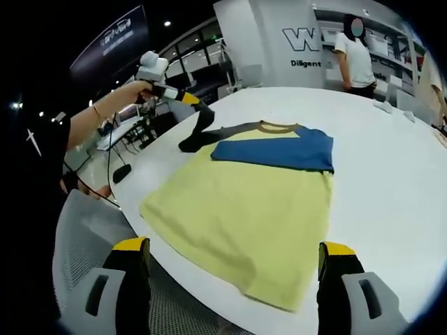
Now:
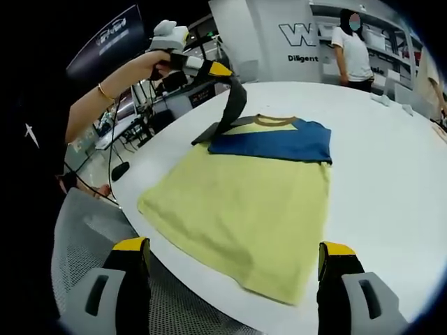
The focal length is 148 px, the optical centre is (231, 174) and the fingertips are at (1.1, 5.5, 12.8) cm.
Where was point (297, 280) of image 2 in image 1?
[298, 287]
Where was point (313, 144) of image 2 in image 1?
[316, 153]
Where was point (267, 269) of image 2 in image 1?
[268, 277]
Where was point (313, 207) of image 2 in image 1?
[314, 216]
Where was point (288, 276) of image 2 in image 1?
[289, 283]
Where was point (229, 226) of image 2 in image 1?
[231, 233]
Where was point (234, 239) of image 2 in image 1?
[235, 245]
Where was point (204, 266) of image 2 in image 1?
[207, 273]
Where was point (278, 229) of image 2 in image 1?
[279, 237]
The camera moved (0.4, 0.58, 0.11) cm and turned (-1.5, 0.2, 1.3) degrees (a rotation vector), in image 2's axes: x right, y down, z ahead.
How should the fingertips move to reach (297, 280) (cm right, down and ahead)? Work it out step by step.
Same point in image 1: (298, 287)
Lens distortion: too large to triangulate
Depth by eye ~ 12.7 cm
Right of the camera ~ 7.8 cm
Down from the camera ~ 12.5 cm
Offset = (right, down, depth) - fingertips = (7.8, 12.5, 12.7) - (1.1, 5.5, 12.8) = (6.7, 7.0, -0.1) cm
Would the fingertips close on that exact spot? no
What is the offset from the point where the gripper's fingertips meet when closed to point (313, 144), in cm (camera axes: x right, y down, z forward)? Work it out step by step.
Same point in image 1: (316, 153)
Lens distortion: too large to triangulate
Depth by eye ~ 27.5 cm
Right of the camera ~ 17.5 cm
Down from the camera ~ -6.3 cm
Offset = (right, down, depth) - fingertips = (17.5, -6.3, 27.5) - (1.1, 5.5, 12.8) = (16.4, -11.8, 14.7) cm
Would the fingertips close on that exact spot? no
